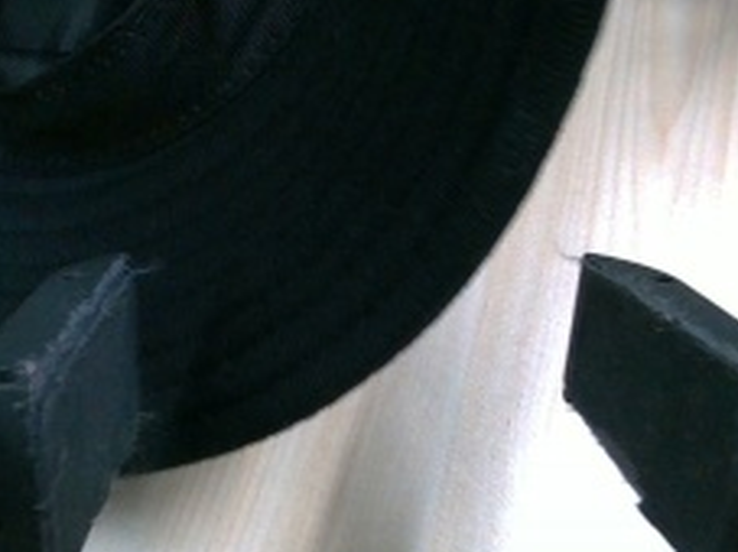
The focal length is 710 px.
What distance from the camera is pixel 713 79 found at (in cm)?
22.2

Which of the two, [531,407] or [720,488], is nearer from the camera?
[720,488]

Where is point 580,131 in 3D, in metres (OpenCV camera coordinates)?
(0.060, -0.042, 0.210)

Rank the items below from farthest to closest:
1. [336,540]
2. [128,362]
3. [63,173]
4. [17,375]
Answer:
[63,173]
[336,540]
[128,362]
[17,375]

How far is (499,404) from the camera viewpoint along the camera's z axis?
0.170 metres

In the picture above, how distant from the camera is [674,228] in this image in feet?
0.641

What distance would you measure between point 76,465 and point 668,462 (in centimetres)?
6.8

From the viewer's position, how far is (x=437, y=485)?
0.524ft

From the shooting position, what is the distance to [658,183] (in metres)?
0.202

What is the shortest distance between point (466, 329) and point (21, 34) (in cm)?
16.5

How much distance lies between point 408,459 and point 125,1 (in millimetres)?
165

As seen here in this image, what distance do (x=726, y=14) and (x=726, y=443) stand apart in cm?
20.4

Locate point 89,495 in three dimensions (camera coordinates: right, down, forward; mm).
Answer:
(-33, 26, 80)

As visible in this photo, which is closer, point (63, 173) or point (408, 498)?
point (408, 498)

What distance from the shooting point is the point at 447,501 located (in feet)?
0.519

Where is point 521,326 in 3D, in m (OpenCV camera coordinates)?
(0.037, 0.012, 0.179)

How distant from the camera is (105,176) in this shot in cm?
18.2

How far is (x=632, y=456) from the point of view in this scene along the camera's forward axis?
0.307 ft

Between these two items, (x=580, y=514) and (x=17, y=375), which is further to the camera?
(x=580, y=514)

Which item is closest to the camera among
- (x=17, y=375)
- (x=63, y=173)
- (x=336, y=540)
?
(x=17, y=375)

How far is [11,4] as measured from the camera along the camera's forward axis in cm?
21.7

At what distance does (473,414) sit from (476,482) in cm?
1.6
